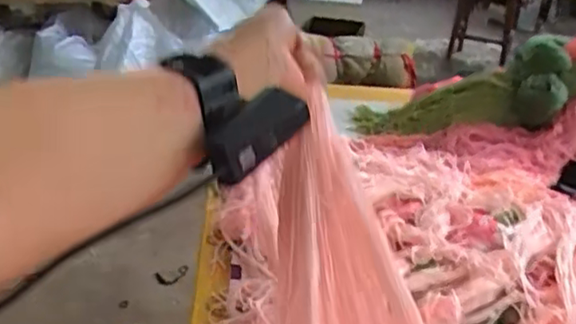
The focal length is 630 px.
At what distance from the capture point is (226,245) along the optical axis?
652 mm

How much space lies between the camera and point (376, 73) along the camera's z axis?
224.2 centimetres

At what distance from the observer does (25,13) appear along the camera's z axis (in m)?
2.663

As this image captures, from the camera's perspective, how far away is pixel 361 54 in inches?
93.80

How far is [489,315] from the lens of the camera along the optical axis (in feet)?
1.527

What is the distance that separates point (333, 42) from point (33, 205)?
6.455ft

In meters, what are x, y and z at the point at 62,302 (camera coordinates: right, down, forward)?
(-0.543, 0.339, 1.504)

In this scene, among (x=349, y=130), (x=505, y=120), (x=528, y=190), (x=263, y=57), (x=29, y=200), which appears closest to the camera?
(x=29, y=200)

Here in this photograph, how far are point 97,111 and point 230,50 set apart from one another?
129 millimetres

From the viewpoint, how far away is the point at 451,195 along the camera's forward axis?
2.019ft

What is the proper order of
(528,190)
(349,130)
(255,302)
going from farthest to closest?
(349,130) > (528,190) > (255,302)

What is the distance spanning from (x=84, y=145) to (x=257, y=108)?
0.103m

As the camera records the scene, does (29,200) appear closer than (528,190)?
Yes

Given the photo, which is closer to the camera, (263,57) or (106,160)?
(106,160)

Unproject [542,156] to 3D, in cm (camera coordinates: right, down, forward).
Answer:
(33.0, -0.8, 84.6)

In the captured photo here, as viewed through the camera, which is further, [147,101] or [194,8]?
[194,8]

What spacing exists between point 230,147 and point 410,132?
597 millimetres

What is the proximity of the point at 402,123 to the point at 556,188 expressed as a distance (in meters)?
0.229

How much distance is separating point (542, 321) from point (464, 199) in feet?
0.606

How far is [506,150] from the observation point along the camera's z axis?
0.850m

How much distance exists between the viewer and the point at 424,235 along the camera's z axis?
0.560m

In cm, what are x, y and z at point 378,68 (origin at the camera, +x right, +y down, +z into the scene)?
(31.5, -32.7, 222.6)

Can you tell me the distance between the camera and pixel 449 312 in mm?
463
